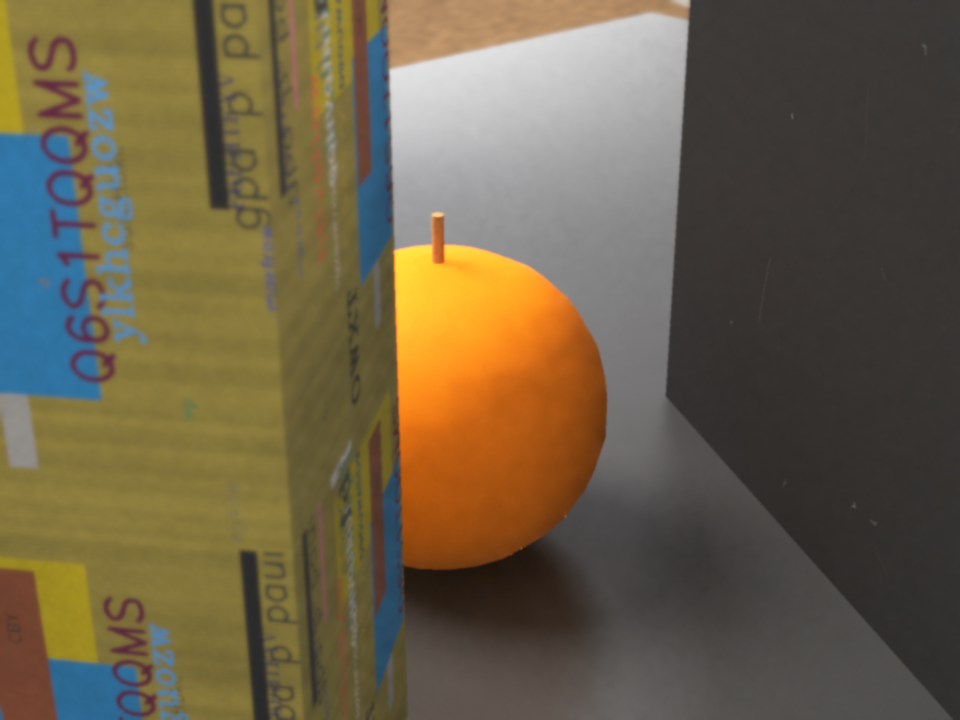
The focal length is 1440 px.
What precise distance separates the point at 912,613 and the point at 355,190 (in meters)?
0.151

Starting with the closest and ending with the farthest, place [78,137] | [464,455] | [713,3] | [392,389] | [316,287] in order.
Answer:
[78,137] < [316,287] < [392,389] < [464,455] < [713,3]

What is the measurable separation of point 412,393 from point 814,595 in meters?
0.097

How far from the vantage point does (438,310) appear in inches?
11.01

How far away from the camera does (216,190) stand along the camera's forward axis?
14.8cm

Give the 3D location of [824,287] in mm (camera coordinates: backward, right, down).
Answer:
(-293, 70, -15)

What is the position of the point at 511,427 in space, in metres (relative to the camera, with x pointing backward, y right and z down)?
(-0.276, 0.006, 0.013)

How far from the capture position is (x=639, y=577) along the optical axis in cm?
30.7

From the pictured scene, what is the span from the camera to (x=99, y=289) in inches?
6.12

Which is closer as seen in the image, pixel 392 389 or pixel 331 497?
pixel 331 497

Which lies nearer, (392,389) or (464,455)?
(392,389)

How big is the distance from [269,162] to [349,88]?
34mm

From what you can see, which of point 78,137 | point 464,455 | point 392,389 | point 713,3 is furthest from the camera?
point 713,3

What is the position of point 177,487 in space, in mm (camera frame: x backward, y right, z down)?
(-165, -35, 15)

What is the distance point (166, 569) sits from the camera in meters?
0.170

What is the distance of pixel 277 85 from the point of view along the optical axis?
14.8 cm

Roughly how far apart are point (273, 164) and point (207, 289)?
0.051 feet

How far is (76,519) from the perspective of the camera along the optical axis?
0.169m

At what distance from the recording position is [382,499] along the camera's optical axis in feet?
0.704

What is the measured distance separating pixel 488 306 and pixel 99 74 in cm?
14.4

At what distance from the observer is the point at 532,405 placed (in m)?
0.277
